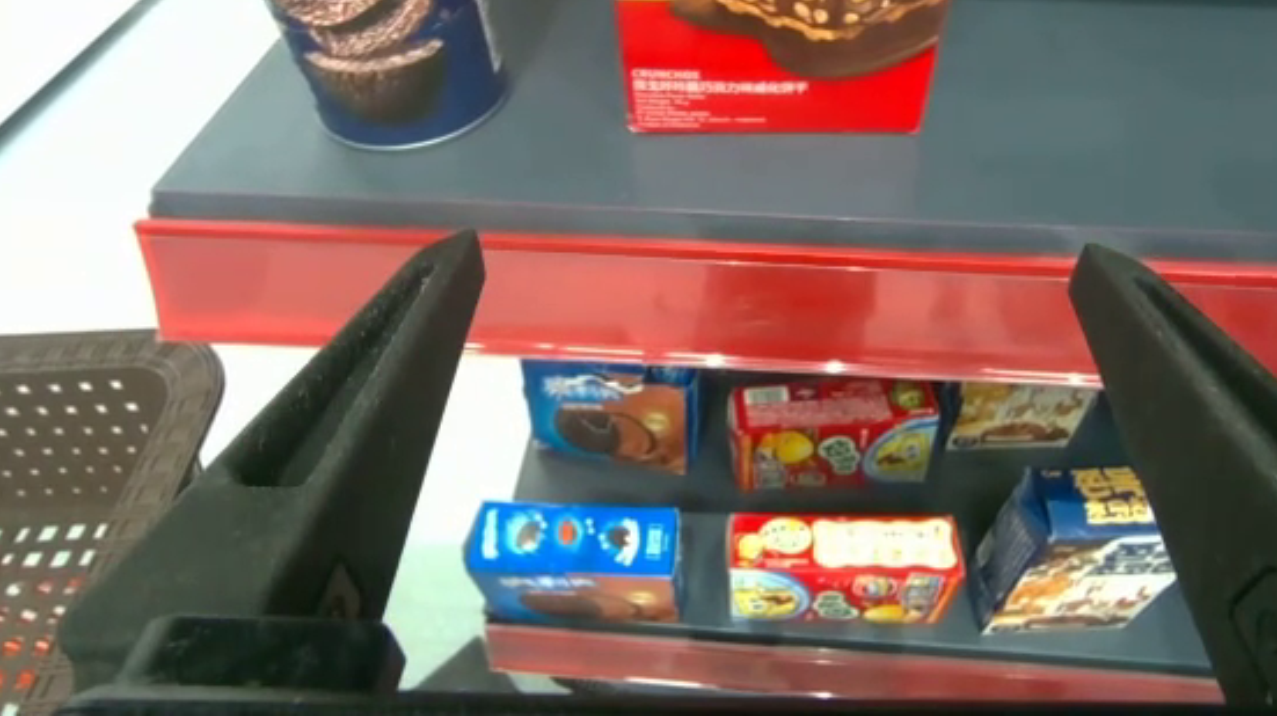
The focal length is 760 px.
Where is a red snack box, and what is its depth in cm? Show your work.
Pixel: (821, 566)
Endpoints: (730, 566), (962, 570)
Apparent span = √((962 − 730)² + (570 − 566)²) = 232 px
True span ≈ 14.6 cm
Distance from the camera = focal length × true span / apparent span = 760 × 14.6 / 232 = 47.8 cm
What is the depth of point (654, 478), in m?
0.602
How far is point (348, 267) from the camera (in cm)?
23.6
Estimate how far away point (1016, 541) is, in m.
0.461
